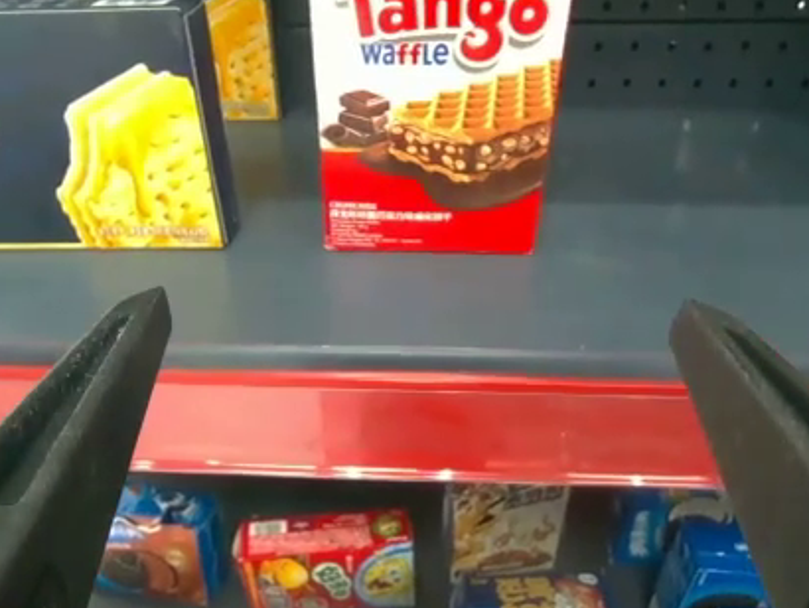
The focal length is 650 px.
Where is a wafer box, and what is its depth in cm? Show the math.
Pixel: (439, 113)
Opposite edges: (318, 122), (555, 122)
Size in pixels = 555 - 318 = 237 px
Actual size: about 9.6 cm
Distance = focal length * actual size / size in pixels = 650 * 9.6 / 237 = 26.3 cm
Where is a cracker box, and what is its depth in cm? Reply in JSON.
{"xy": [34, 125], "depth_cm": 27.5}
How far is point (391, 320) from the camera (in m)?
0.263
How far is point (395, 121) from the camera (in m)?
0.262
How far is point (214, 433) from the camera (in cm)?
25.0
